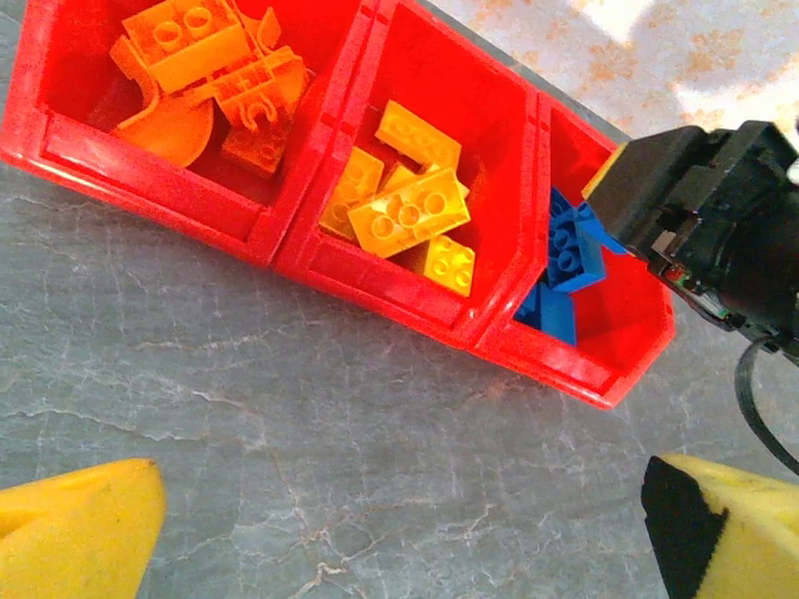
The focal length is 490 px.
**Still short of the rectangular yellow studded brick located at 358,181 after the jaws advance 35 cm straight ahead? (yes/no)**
No.

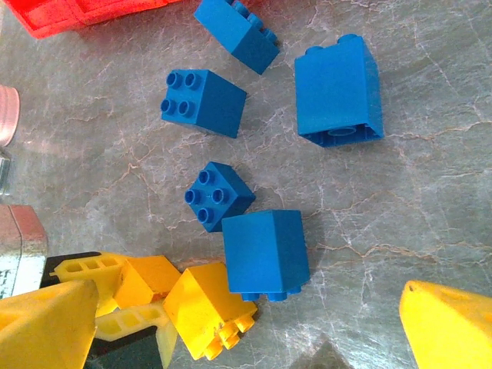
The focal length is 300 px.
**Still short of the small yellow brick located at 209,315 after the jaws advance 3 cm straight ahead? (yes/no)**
Yes.

